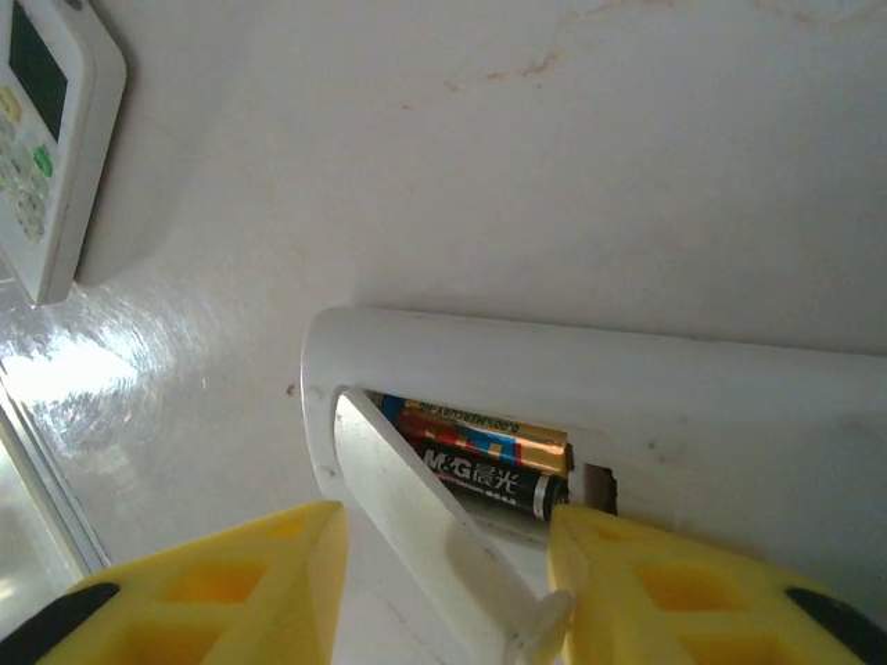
Scanning the image like a line of English text, which would you come to first, the white remote control at (581, 376) or the buttoned remote at (50, 126)?
the buttoned remote

If the white remote control at (581, 376) were slid sideways to the farther side edge of the photo, which edge would it reach, left or right?
left

If the buttoned remote at (50, 126) were pushed directly away from the centre of the photo, which way would it move in the image, right or left?
left

If the image is read out row by row starting from the top, is the white remote control at (581, 376) reached before the buttoned remote at (50, 126)?
no

If the camera focused exactly on the buttoned remote at (50, 126), would the white remote control at (581, 376) be blurred because it lies in front of the focus or behind the focus?
in front of the focus

